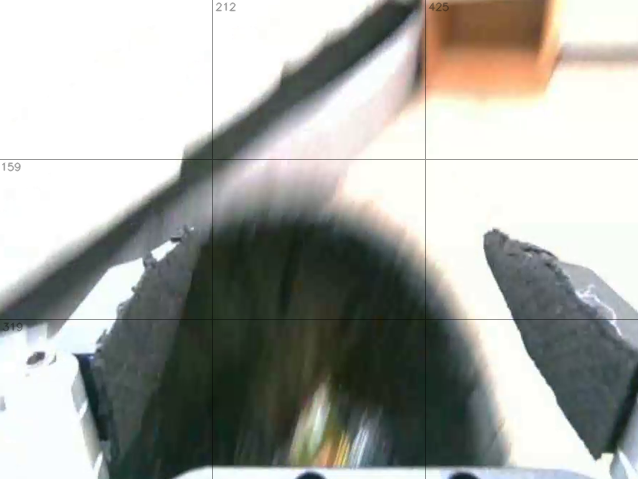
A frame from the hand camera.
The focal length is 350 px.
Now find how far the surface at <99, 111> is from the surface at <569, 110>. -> My estimate is 1216 mm.
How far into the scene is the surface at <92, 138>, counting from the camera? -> Estimated at 476 mm.
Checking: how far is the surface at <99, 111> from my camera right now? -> That's 480 mm.
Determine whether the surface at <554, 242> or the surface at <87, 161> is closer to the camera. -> It's the surface at <87, 161>.
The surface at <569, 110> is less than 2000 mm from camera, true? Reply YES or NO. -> YES
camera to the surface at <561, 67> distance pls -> Its depth is about 1264 mm.
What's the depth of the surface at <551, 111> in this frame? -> Around 1067 mm.
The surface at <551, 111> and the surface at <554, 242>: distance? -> Close to 513 mm.
